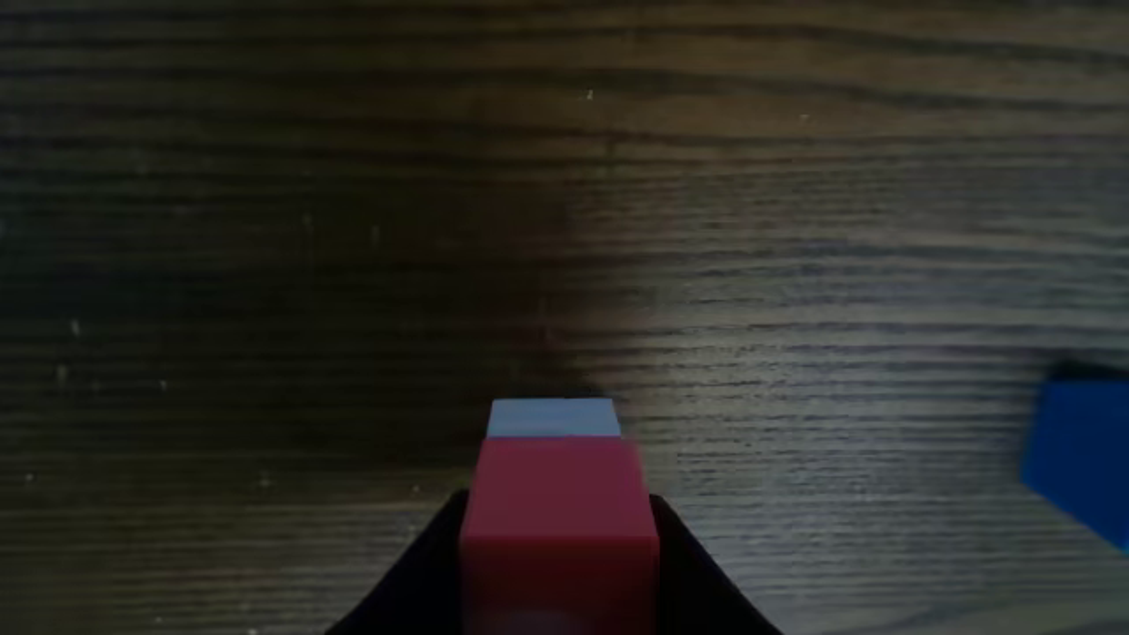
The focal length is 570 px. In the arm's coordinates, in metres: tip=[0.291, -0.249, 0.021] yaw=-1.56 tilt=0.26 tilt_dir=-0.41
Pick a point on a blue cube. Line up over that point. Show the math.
Blue cube: at (1076, 464)
Spot straight below the gripper: (553, 530)
Gap right in the image ≈ 0.110 m
Gap up in the image ≈ 0.000 m
Image right, in the arm's axes = (cos(yaw), sin(yaw)) = (cos(-1.56), sin(-1.56)) = (0.011, -1.000)
Image up, in the arm's axes = (-sin(yaw), cos(yaw)) = (1.000, 0.011)
Move = gap right * image right + gap up * image up = 0.110 * (0.011, -1.000) + 0.000 * (1.000, 0.011) = (0.001, -0.110) m
New position = tip + move = (0.291, -0.249) + (0.001, -0.110) = (0.292, -0.359) m
Distance to move = sqrt(0.001^2 + (-0.110)^2) = 0.110 m
Lined up before the move (within 0.02 m)? 0.110 >= 0.02, so no
